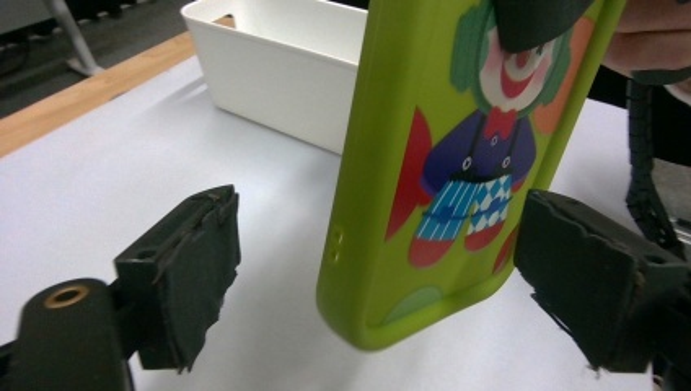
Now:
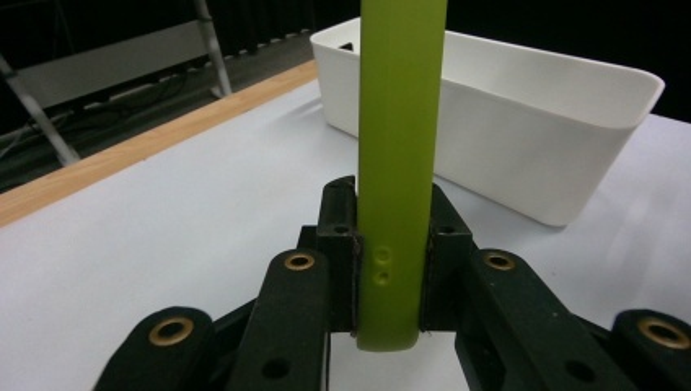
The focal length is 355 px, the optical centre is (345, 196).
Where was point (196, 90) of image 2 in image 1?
[46, 63]
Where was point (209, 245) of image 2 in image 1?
[90, 268]
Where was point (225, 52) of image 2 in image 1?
[78, 16]
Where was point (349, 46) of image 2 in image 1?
[229, 17]
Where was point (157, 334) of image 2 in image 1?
on the gripper
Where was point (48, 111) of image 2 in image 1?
out of view
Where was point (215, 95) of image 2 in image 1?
[75, 69]
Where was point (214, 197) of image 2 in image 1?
[88, 209]
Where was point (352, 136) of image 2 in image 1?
[246, 119]
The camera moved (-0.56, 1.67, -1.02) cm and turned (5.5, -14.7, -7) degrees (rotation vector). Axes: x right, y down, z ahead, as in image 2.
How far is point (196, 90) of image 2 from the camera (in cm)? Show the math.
Same point in image 1: (46, 63)
Lens distortion: small
With the camera's turn undone = (46, 63) rotated by (-5.5, 14.7, 7) degrees = (195, 93)
Shift in y = 93 - 90 = 3 px, too small to triangulate
Depth by eye ≈ 195.5 cm
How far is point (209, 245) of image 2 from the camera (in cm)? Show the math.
Same point in image 1: (90, 268)
Lens distortion: small
With the camera's turn undone = (90, 268) rotated by (-5.5, 14.7, 7) degrees = (198, 269)
Shift in y = 269 - 245 = 24 px
Pixels from centre = 269 - 196 = 73 px
Depth = (focal length · move down - pixels from centre · move ahead) / shift = (355 · 1.67 - 73 · (-1.02)) / 24 = (592.85 - (-74.46)) / 24 = 667.31 / 24 = 27.8 cm
